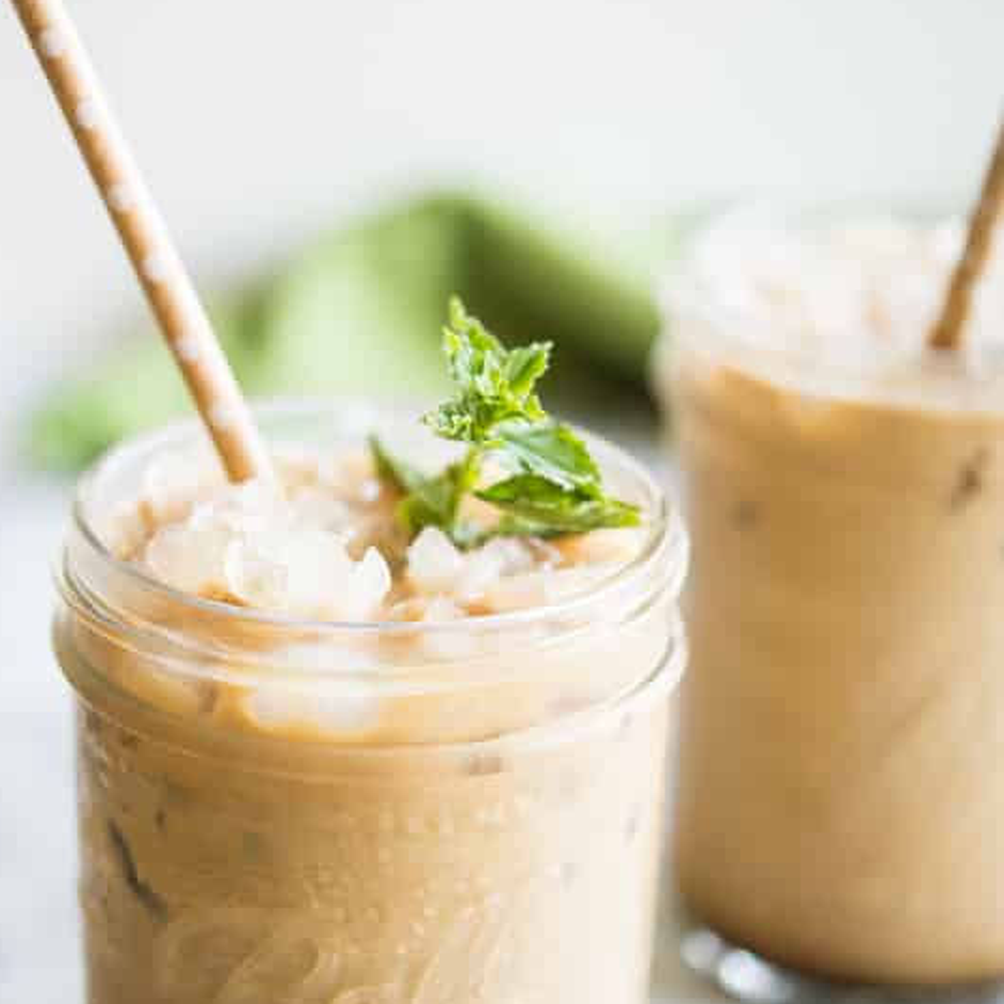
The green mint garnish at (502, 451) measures 3 cm across.
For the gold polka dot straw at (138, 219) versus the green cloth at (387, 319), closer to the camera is the gold polka dot straw.
